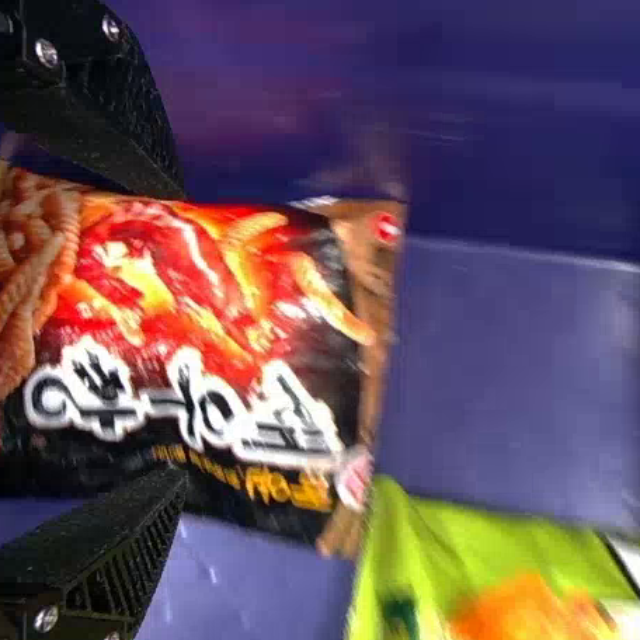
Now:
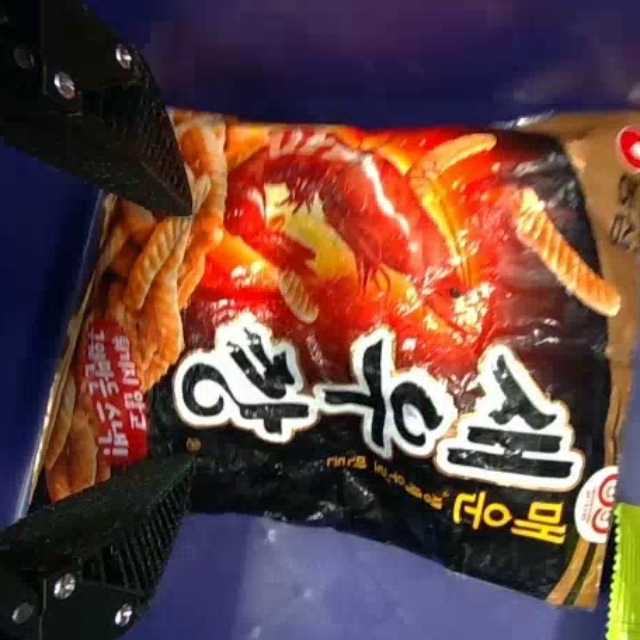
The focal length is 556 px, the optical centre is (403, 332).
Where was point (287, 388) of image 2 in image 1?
[119, 396]
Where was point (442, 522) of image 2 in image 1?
[241, 499]
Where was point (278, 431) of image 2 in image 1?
[112, 430]
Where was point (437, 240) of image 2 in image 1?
[235, 288]
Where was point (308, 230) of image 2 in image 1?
[139, 277]
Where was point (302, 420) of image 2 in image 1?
[131, 420]
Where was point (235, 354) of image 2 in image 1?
[77, 370]
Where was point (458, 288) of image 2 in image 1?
[250, 322]
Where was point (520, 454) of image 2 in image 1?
[295, 443]
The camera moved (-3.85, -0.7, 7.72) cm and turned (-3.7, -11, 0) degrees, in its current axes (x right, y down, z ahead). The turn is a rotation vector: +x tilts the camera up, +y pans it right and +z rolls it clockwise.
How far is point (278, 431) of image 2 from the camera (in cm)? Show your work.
Same point in image 1: (112, 430)
Lens distortion: small
Corrected for the turn = (112, 430) rotated by (3.7, 11, 0) degrees = (239, 387)
Parallax in y = 387 - 431 = -44 px
Pixels from centre = 387 - 332 = 55 px
Depth = (focal length × move down - pixels from centre × move ahead) / parallax = (556 × (-0.7) - 55 × 7.72) / (-44) = (-389.2 - 424.6) / (-44) = -813.8 / (-44) = 18.5 cm
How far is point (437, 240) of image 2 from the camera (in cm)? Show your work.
Same point in image 1: (235, 288)
Lens distortion: small
Corrected for the turn = (235, 288) rotated by (3.7, 11, 0) degrees = (346, 254)
Parallax in x = 346 - 437 = -91 px
Pixels from centre = 346 - 403 = -57 px
Depth = (focal length × move right - pixels from centre × move ahead) / parallax = (556 × (-3.85) - (-57) × 7.72) / (-91) = (-2140.6 - (-440.04)) / (-91) = -1700.56 / (-91) = 18.7 cm
